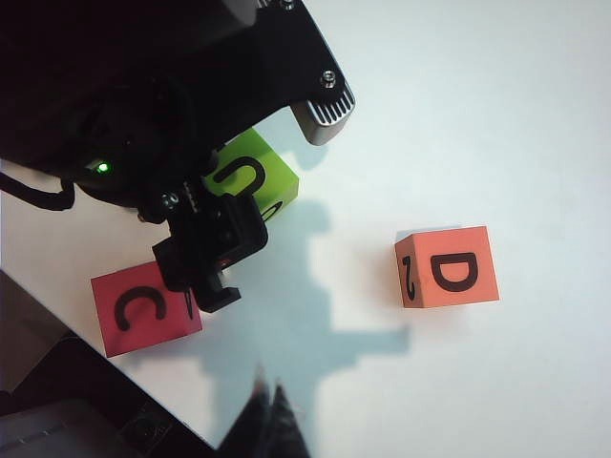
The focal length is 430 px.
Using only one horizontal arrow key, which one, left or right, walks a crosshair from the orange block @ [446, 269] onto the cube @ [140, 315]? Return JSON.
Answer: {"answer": "left"}
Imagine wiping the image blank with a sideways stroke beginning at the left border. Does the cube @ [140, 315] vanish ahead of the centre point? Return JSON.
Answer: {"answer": "yes"}
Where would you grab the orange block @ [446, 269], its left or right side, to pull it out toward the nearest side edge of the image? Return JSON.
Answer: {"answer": "right"}
